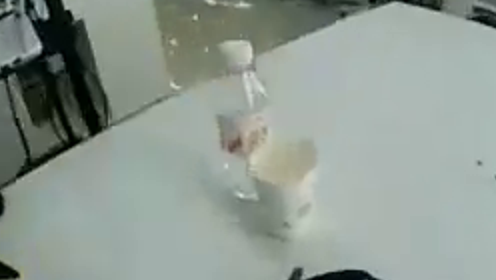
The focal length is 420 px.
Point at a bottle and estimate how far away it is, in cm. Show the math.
Position in the image: (243, 95)
Edges: (217, 120), (267, 120)
Span in the image = 267 − 217 = 50 px
True span ≈ 5.1 cm
Depth = focal length × true span ÷ span in the image = 420 × 5.1 ÷ 50 = 42.8 cm
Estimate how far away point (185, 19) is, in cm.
359.7
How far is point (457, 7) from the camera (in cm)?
330.8
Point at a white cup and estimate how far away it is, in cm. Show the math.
Position in the image: (283, 165)
Edges: (284, 141), (284, 237)
Span in the image = 237 − 141 = 96 px
True span ≈ 9.7 cm
Depth = focal length × true span ÷ span in the image = 420 × 9.7 ÷ 96 = 42.4 cm
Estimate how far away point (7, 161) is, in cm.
182.1
